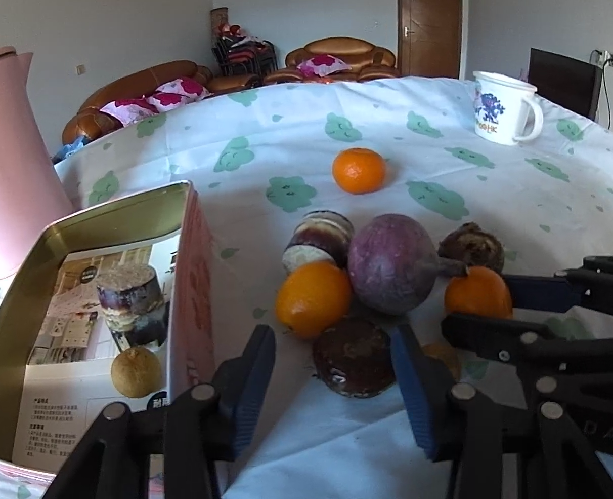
- the lone orange @ 359,171 depth estimate: 10 in
- the white mug @ 505,114 depth value: 13 in
- distant one of pixel 579,171, the pink tin box @ 188,263: Pixel 579,171
- pixel 465,437 z distance from camera: 2 in
- closer: pixel 575,140 or the dark cut cylinder fruit @ 130,304: The dark cut cylinder fruit @ 130,304
- farther one between pixel 112,140 and the big purple fruit @ 393,263: Pixel 112,140
